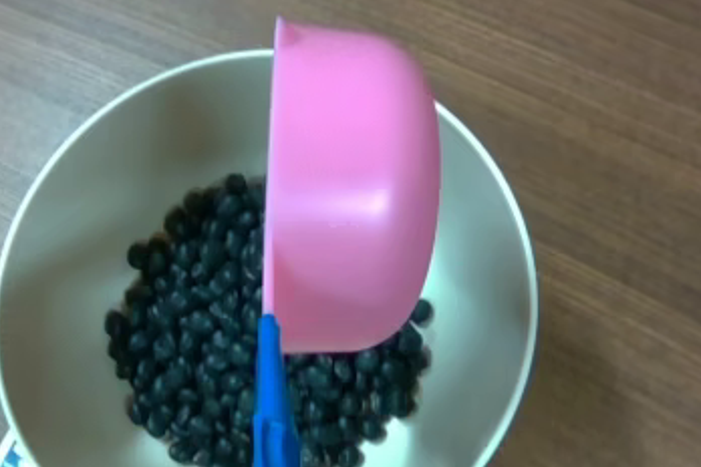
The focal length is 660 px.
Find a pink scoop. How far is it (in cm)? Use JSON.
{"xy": [355, 156], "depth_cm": 11.8}
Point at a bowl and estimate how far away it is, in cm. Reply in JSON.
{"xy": [176, 133], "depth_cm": 24.0}
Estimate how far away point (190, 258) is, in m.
0.252
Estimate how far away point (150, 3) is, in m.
0.360
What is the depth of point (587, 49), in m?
0.317
